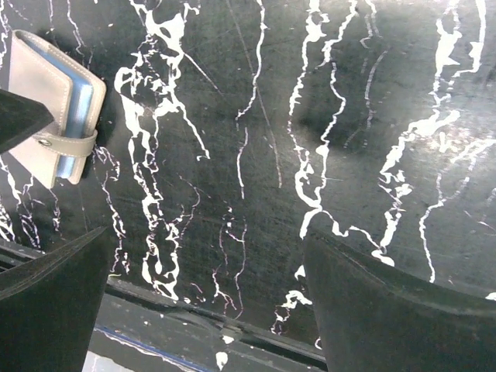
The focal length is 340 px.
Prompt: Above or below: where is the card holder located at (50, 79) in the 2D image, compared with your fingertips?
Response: above

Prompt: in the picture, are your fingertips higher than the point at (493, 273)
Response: yep

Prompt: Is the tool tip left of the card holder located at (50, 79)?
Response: nope

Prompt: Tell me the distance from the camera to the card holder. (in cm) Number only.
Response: 23.5

